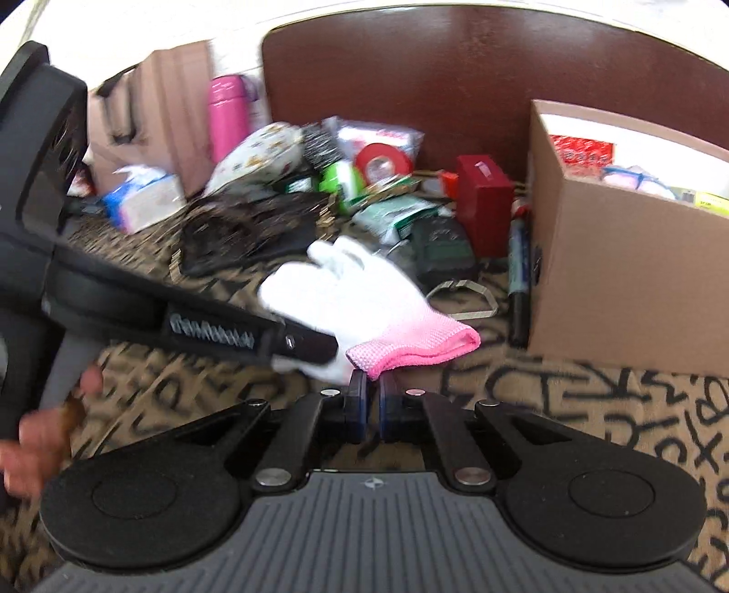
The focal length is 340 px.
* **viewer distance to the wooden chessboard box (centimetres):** can't see any wooden chessboard box
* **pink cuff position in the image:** (410, 342)
